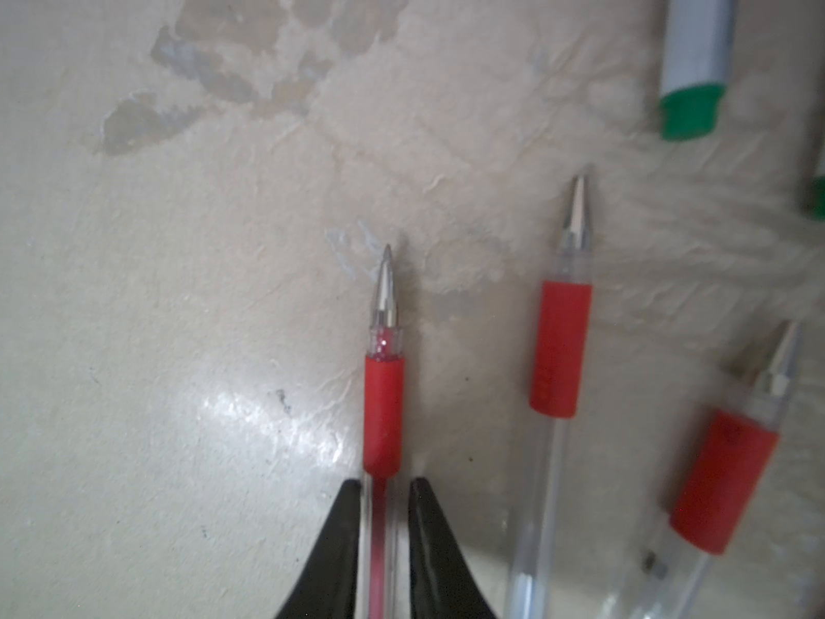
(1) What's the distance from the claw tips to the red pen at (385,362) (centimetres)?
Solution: 3.7 cm
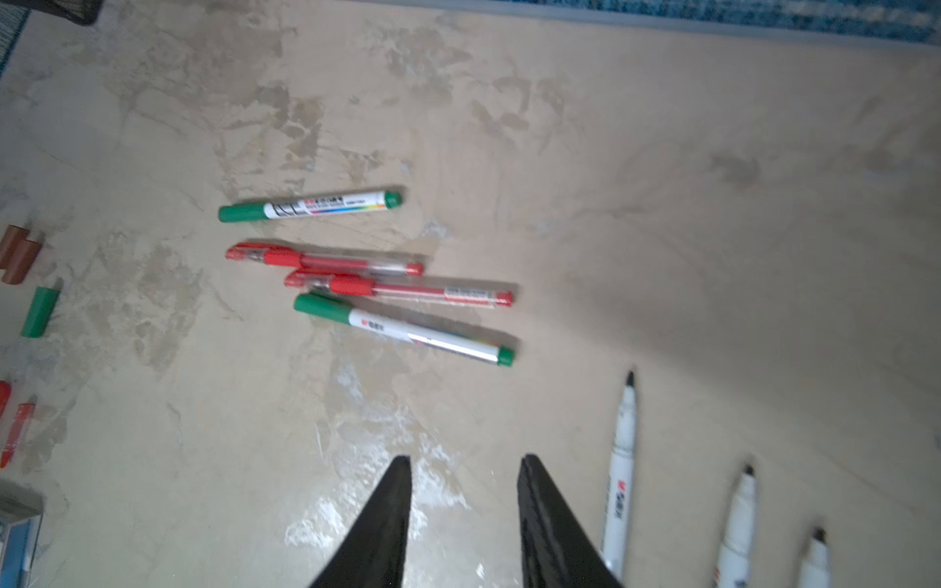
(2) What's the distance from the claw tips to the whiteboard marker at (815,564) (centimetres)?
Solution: 15.5 cm
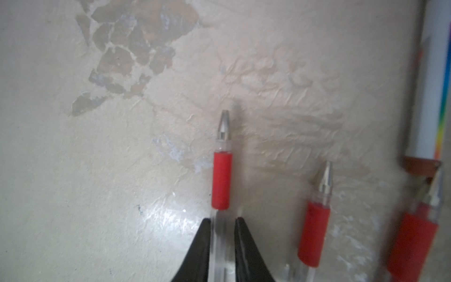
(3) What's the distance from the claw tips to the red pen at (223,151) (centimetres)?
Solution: 4.3 cm
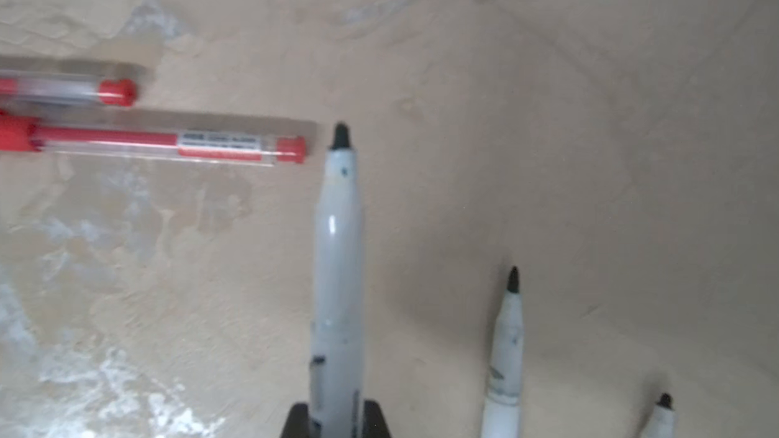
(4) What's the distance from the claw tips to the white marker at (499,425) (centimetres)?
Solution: 5.8 cm
